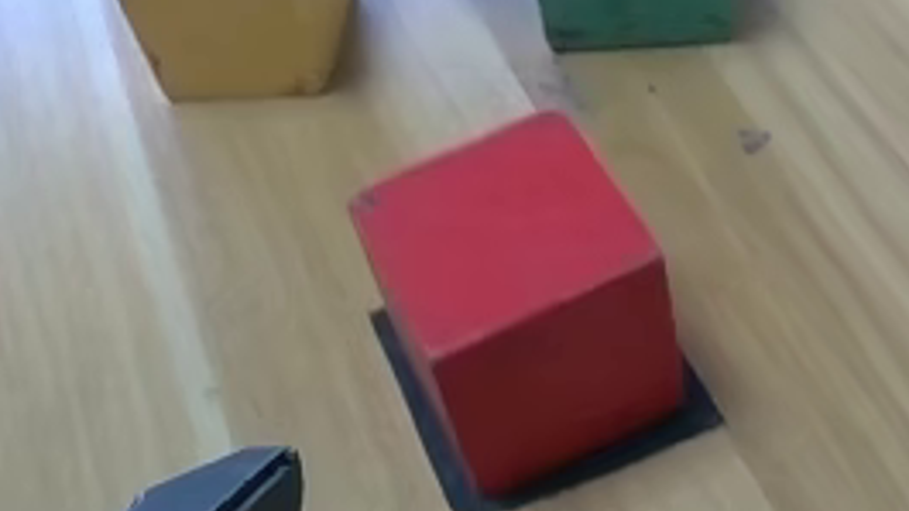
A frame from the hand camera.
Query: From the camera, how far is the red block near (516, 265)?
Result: 20.7 centimeters
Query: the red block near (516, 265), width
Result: 4.1 centimeters
